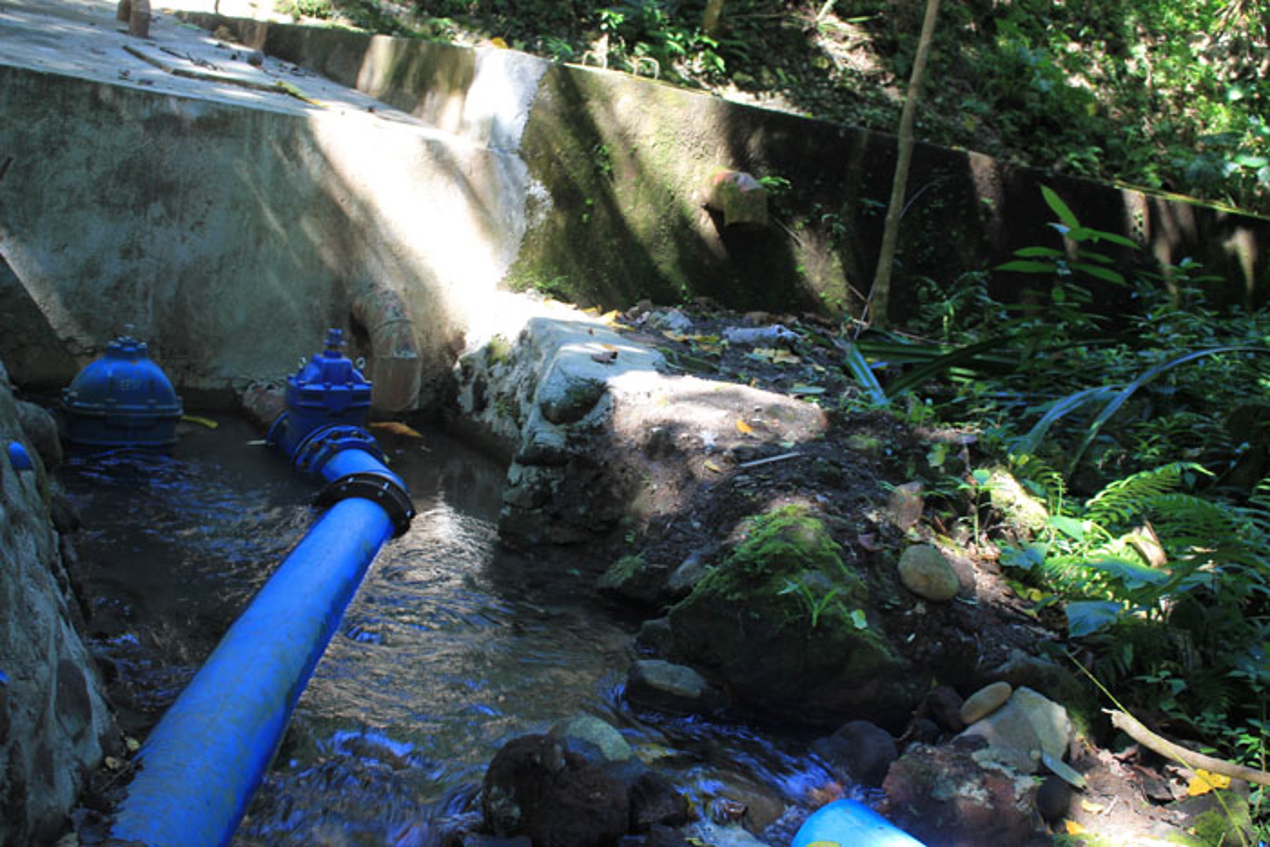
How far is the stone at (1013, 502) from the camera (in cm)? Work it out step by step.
Edges: (989, 471), (1046, 525)
True size ≈ 32.5 cm
Size in the image = sqrt((1046 - 989)^2 + (525 - 471)^2) = 79 px
Focal length ≈ 1000 px
Depth = focal length * true size / size in the image = 1000 * 32.5 / 79 = 411.4 cm
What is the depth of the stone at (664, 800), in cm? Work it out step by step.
Edges: (629, 805), (691, 805)
True size ≈ 16.6 cm
Size in the image = 691 - 629 = 62 px
Depth = focal length * true size / size in the image = 1000 * 16.6 / 62 = 267.7 cm
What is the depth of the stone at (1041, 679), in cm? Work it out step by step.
Edges: (998, 665), (1089, 700)
True size ≈ 31.7 cm
Size in the image = sqrt((1089 - 998)^2 + (700 - 665)^2) = 97 px
Depth = focal length * true size / size in the image = 1000 * 31.7 / 97 = 326.8 cm
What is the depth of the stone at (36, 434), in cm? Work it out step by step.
Edges: (20, 399), (55, 468)
True size ≈ 27.4 cm
Size in the image = sqrt((55 - 20)^2 + (468 - 399)^2) = 77 px
Depth = focal length * true size / size in the image = 1000 * 27.4 / 77 = 355.8 cm
